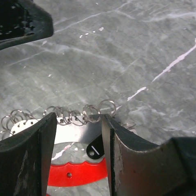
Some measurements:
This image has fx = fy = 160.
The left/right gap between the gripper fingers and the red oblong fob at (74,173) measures one centimetre to the left.
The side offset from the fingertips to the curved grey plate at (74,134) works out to one centimetre to the left.
